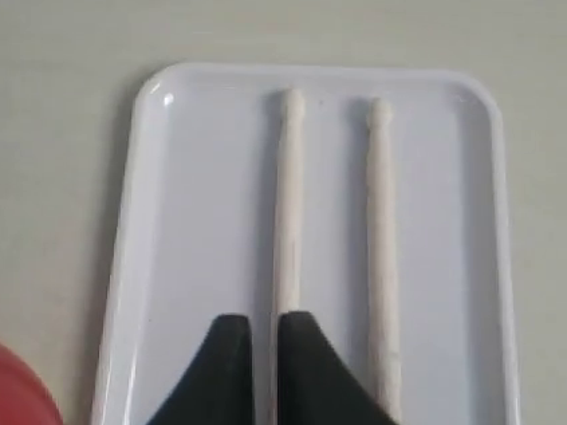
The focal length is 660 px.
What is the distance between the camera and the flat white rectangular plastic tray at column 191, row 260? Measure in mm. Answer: 339 mm
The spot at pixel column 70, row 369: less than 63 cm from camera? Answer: Yes
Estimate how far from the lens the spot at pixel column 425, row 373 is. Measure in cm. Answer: 32.5 cm
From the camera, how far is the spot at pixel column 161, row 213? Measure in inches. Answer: 13.6 in
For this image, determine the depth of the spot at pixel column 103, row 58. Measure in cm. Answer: 36.8 cm
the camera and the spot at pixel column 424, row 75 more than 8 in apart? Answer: Yes
